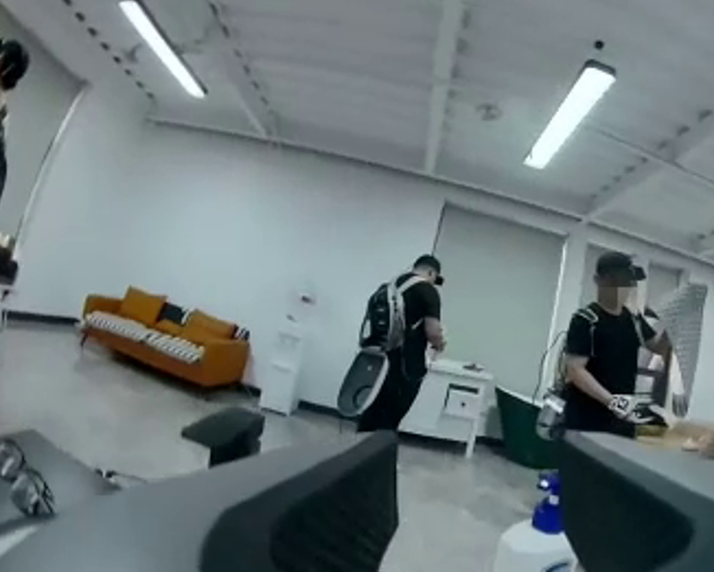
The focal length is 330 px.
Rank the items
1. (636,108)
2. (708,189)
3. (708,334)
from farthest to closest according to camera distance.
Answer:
(708,334) > (708,189) > (636,108)

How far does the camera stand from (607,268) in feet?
4.050

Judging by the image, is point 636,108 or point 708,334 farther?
point 708,334

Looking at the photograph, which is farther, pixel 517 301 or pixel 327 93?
pixel 517 301

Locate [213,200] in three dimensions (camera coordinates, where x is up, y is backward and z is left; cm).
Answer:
(92.9, -380.9, 163.9)

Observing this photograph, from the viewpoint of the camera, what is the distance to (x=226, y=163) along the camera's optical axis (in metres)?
3.847

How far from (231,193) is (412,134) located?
210.2 cm

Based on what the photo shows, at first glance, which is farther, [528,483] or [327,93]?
[327,93]

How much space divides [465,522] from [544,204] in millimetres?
3069

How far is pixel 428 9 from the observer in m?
1.649

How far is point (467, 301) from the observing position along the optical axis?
3364mm

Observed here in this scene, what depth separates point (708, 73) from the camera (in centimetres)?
99.5

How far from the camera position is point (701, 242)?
252.3 centimetres

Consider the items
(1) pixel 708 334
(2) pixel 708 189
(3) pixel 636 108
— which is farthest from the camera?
(1) pixel 708 334

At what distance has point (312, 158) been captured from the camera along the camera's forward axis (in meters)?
3.725

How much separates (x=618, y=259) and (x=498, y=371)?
2.296m

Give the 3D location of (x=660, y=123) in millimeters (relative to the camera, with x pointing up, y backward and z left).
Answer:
(1241, -1560, -2092)

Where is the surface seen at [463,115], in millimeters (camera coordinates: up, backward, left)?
(1459, -2502, -814)

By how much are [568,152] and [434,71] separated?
1.464 metres

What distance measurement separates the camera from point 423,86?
7.732 feet

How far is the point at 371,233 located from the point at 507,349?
75.71 inches

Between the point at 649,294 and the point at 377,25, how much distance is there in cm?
404.5

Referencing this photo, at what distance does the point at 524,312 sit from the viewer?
325.3cm
